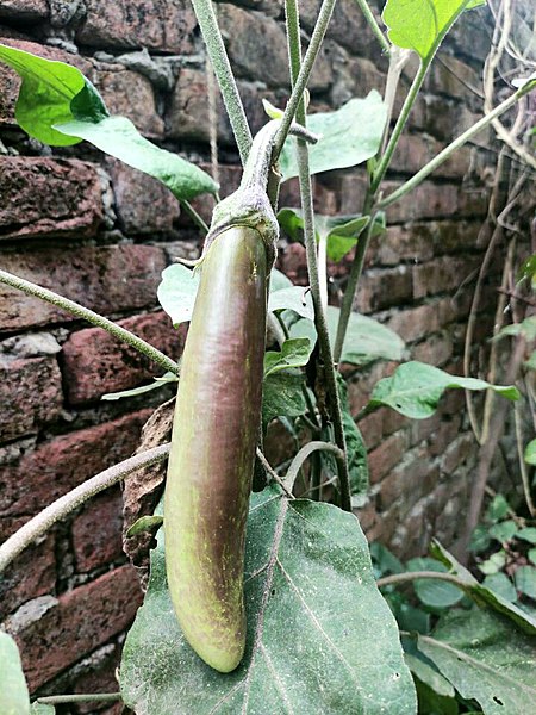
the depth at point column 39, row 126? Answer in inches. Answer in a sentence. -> From the viewpoint of this photo, point column 39, row 126 is 23.1 inches away.
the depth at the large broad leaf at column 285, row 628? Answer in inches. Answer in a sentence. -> From the viewpoint of this photo, the large broad leaf at column 285, row 628 is 19.7 inches away.
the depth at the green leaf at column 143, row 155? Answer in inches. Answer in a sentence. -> From the viewpoint of this photo, the green leaf at column 143, row 155 is 22.0 inches away.
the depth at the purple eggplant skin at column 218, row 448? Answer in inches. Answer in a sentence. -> From the viewpoint of this photo, the purple eggplant skin at column 218, row 448 is 17.5 inches away.
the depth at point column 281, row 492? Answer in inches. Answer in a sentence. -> From the viewpoint of this photo, point column 281, row 492 is 21.8 inches away.
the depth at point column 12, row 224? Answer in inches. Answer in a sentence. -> From the viewpoint of this photo, point column 12, row 224 is 24.0 inches away.
